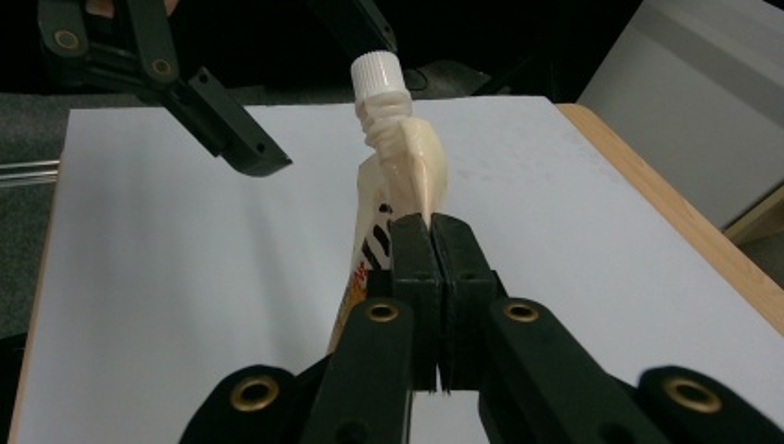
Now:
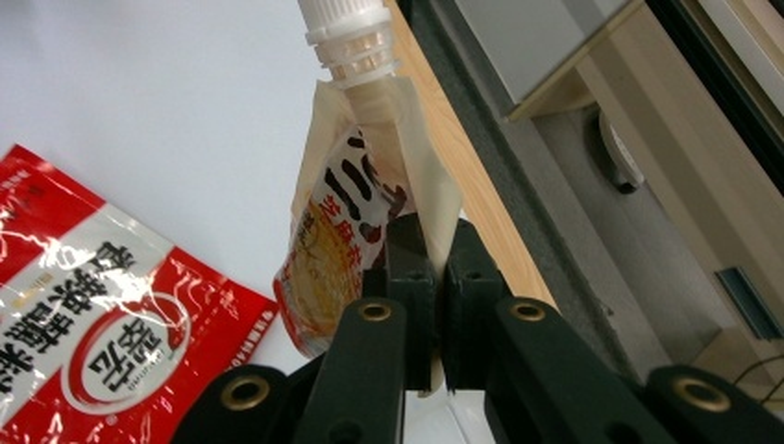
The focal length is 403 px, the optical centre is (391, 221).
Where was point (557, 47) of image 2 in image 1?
[768, 165]
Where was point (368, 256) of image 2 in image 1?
moved
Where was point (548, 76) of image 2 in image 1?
[760, 199]
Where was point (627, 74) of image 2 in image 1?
out of view
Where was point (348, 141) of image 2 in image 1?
moved
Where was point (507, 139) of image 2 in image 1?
hidden
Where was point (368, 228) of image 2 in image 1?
moved
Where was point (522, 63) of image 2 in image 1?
[714, 188]
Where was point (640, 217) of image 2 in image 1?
out of view
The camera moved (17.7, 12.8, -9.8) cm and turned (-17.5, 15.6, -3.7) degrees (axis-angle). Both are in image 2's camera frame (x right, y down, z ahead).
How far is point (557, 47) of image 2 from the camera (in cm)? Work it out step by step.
In image 1: (768, 165)
Lens distortion: small
Corrected for the turn = (768, 165) rotated by (17.5, -15.6, 3.7) degrees = (625, 73)
Disparity in x = 625 − 557 = 68 px
Pixels from centre = 625 − 391 = 234 px
Depth = (focal length × move right − pixels from centre × move ahead) / disparity = (403 × 17.7 − 234 × (-9.8)) / 68 = (7133.1 − (-2293.2)) / 68 = 9426.3 / 68 = 138.6 cm
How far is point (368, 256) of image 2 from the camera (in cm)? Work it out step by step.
In image 1: it moved, so can't triangulate
Depth by eye ≈ 13.1 cm
